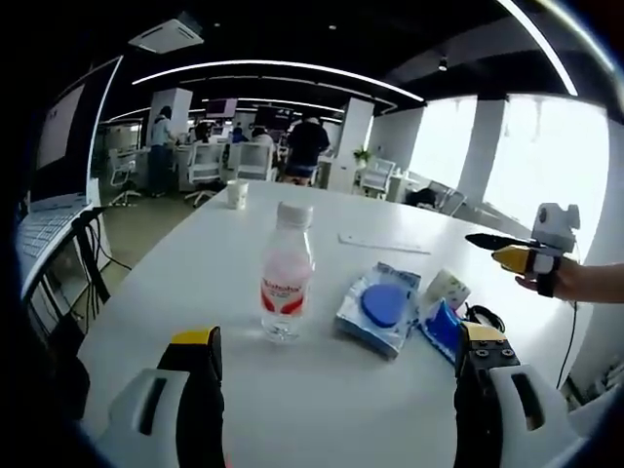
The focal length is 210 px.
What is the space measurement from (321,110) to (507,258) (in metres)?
6.400

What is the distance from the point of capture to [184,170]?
7.946 feet

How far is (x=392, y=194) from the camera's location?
3.355m

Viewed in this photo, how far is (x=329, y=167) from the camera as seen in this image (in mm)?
3135

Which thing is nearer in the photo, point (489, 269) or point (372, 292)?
point (372, 292)

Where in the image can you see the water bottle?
(282, 272)

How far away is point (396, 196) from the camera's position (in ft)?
10.754

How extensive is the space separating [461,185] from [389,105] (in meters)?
3.622

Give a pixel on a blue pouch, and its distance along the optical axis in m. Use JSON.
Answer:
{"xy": [444, 327], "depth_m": 0.285}

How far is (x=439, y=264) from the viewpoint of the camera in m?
0.544

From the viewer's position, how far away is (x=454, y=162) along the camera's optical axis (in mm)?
2963

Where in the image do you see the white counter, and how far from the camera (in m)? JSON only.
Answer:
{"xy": [195, 283], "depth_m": 0.287}

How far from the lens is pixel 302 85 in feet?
14.471

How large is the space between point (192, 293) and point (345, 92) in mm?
5891

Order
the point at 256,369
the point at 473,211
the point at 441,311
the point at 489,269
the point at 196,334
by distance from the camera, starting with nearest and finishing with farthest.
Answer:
1. the point at 196,334
2. the point at 256,369
3. the point at 441,311
4. the point at 489,269
5. the point at 473,211

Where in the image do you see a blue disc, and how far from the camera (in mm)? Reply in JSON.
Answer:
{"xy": [380, 308], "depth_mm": 319}

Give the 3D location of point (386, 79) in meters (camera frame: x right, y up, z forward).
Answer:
(1.153, 3.405, 3.272)

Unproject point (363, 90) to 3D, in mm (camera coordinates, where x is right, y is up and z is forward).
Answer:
(802, 3870, 4248)

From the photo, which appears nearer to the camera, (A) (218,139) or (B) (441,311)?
(B) (441,311)

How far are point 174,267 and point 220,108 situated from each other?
3.340 meters

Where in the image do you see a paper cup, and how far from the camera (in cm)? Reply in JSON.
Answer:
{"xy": [235, 193], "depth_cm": 58.0}

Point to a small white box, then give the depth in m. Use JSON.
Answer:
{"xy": [448, 289], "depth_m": 0.351}

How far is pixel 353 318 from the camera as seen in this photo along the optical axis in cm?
28.8
